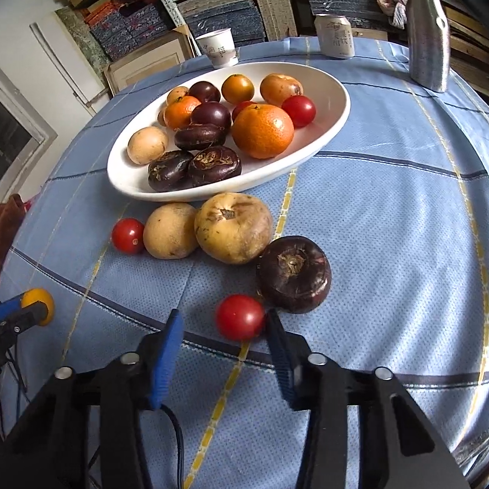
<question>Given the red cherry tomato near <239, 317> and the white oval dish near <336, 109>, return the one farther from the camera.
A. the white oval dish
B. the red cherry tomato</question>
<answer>A.</answer>
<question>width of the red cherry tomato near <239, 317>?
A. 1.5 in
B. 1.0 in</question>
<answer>B.</answer>
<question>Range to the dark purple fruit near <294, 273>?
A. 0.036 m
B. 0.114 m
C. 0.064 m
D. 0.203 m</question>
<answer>B.</answer>
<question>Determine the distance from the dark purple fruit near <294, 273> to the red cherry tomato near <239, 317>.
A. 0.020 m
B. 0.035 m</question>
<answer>B.</answer>
